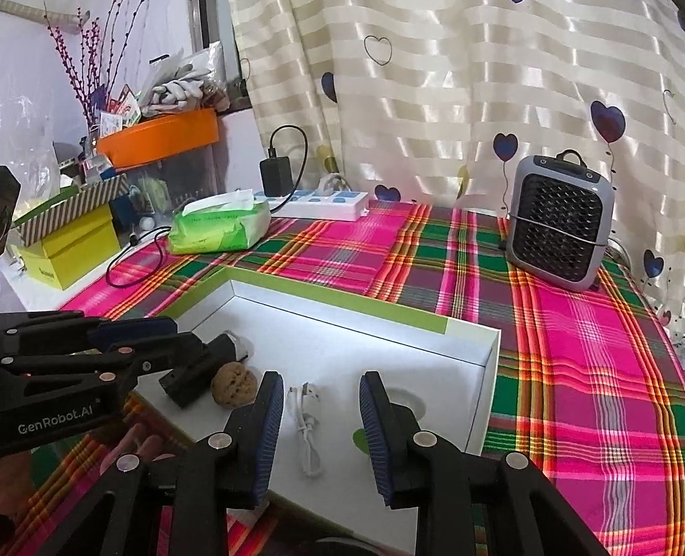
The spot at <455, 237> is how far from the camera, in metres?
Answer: 0.397 m.
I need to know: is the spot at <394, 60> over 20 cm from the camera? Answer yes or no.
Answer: Yes.
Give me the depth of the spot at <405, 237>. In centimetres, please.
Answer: 39.8 cm.
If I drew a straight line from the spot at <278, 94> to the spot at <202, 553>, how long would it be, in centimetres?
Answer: 59.3 cm.
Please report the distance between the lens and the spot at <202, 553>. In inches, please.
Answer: 1.4 in.
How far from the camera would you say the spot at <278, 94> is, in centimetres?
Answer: 48.0 cm.
